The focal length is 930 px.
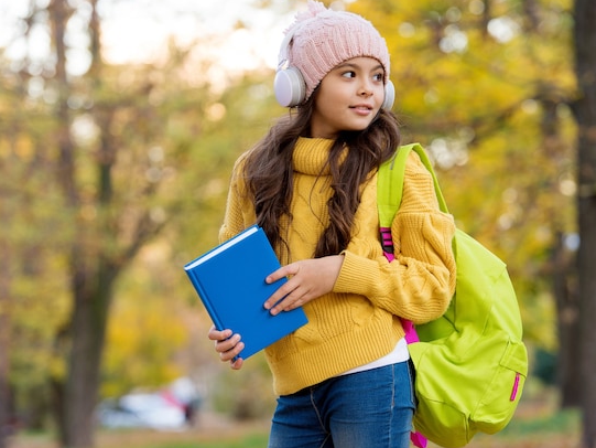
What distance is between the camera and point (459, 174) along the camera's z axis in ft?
32.7

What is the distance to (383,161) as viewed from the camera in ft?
8.82

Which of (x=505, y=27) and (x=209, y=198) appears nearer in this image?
(x=505, y=27)

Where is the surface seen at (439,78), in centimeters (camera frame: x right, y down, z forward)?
(145, -149, 954)

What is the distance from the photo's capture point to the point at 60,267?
16.9 m

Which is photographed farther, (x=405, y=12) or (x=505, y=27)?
(x=505, y=27)

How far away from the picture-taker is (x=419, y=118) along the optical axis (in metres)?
9.48

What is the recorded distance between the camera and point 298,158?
2.74 metres

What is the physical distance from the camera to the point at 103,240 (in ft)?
46.7

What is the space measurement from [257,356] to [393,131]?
18.2 m

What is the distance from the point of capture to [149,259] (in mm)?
23187

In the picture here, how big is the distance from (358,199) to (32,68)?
25.5 feet

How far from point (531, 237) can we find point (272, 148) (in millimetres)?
9658

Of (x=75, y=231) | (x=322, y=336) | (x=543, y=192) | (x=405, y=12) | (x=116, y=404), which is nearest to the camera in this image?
(x=322, y=336)

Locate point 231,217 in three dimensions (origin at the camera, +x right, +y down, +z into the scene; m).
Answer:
(-0.21, -0.02, 2.94)

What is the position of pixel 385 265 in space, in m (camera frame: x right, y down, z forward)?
(0.24, 0.11, 2.58)

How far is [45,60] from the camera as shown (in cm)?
1125

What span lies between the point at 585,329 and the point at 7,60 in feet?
21.0

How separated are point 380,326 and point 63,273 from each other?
52.8ft

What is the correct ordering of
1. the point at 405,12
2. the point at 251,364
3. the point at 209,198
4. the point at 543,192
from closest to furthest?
the point at 405,12, the point at 543,192, the point at 209,198, the point at 251,364

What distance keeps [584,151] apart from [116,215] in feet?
28.3

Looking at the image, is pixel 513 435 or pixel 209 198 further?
pixel 209 198

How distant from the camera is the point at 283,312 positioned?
2.53m
